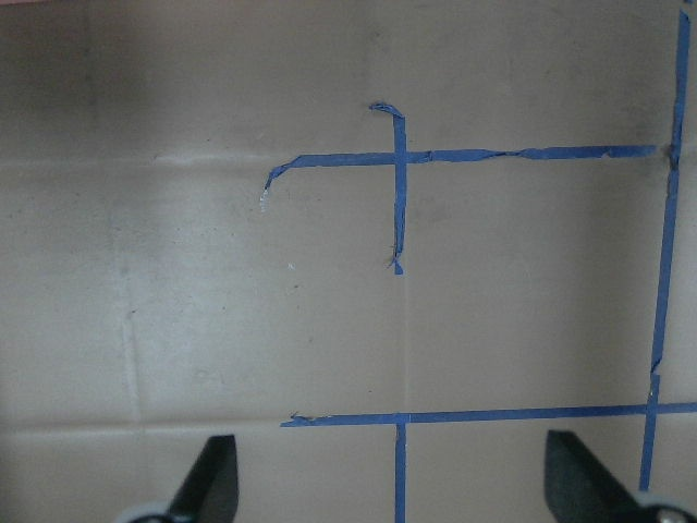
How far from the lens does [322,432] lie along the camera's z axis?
0.479 metres

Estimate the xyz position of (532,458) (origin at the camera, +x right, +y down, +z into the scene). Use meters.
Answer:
(0.172, 0.194, 0.488)

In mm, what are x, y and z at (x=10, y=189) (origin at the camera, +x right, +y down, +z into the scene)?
(-296, -59, 430)

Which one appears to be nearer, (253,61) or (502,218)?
(253,61)

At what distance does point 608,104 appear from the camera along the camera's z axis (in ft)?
1.398

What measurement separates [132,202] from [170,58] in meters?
0.125

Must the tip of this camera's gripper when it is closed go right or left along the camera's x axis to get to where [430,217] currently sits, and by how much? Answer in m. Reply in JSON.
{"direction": "right", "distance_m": 0.056}

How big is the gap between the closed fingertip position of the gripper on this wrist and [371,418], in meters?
0.331

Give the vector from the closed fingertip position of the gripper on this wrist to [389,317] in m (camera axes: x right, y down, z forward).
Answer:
(0.020, -0.006, 0.299)

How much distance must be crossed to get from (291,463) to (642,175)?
0.415 m

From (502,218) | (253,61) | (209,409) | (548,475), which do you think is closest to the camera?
(548,475)

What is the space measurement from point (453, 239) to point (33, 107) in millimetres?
373

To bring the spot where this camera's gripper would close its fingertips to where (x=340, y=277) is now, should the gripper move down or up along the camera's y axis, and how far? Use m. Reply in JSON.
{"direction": "up", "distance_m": 0.043}

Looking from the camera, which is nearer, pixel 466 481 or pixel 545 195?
pixel 545 195

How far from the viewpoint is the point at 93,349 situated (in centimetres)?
45.9

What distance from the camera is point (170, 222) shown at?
17.26 inches

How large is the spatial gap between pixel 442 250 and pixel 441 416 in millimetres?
161

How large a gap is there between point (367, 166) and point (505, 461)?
31.3 centimetres

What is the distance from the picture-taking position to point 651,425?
484mm

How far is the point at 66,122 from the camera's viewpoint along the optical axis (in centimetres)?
42.0

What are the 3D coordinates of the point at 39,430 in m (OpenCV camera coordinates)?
(-0.298, 0.163, 0.473)

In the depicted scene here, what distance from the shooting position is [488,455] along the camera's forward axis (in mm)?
487

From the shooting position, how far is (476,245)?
44.7 centimetres

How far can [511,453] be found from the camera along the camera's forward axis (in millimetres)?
487

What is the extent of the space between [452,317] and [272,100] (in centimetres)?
24.7

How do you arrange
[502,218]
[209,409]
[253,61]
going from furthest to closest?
[209,409]
[502,218]
[253,61]

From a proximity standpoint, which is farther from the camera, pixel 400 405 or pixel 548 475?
pixel 400 405
